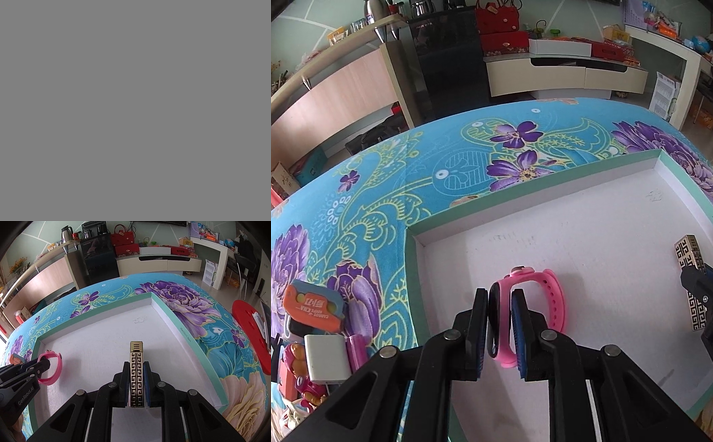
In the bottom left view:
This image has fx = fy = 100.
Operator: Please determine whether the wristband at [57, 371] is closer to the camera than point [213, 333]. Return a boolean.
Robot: true
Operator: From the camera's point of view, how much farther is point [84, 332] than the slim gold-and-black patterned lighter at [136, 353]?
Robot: 2.8 inches
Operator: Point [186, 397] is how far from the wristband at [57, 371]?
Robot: 6.9 inches
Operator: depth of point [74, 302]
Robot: 10.6 inches
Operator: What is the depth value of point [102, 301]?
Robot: 9.9 inches
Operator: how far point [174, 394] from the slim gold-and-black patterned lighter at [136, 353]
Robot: 2.7 inches
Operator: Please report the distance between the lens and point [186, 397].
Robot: 2.5 inches
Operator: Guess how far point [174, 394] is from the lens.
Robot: 2.4 inches
